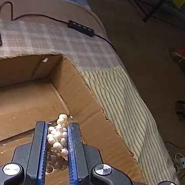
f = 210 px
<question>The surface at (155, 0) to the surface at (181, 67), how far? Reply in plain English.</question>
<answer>The estimated distance from the surface at (181, 67) to the surface at (155, 0) is 1.06 m.</answer>
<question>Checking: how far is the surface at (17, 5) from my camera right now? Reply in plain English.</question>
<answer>Seen from the camera, the surface at (17, 5) lies at a depth of 0.43 m.</answer>
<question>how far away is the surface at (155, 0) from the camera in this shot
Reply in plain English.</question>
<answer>The distance from the camera to the surface at (155, 0) is 2.27 m.</answer>
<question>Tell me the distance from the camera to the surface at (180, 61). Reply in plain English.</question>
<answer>The surface at (180, 61) appears at a camera distance of 1.65 m.</answer>
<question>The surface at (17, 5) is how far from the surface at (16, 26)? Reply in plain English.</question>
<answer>Going straight from the surface at (16, 26) to the surface at (17, 5) covers 0.08 m.</answer>
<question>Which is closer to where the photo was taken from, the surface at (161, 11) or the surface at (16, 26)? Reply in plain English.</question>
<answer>Of the surface at (161, 11) and the surface at (16, 26), the shallower in depth is the surface at (16, 26).</answer>
